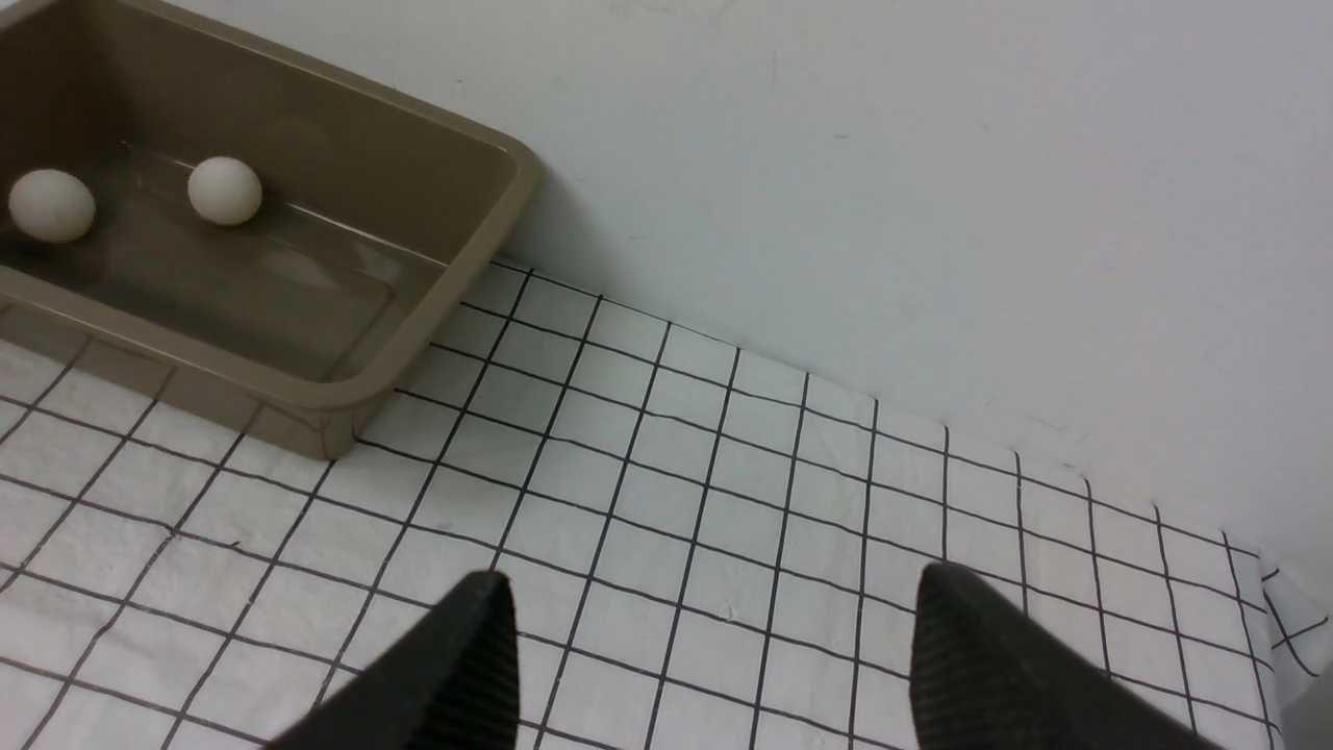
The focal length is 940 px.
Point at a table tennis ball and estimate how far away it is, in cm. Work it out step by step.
Pixel: (53, 206)
Opposite edges: (42, 241), (60, 171)
Span in the image = √((60 - 42)² + (241 - 171)²) = 72 px
Real span ≈ 4.0 cm
Depth = focal length × real span / span in the image = 940 × 4.0 / 72 = 52.2 cm
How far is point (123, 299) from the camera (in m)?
0.53
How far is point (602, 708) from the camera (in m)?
0.44
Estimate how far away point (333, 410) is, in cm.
40.6
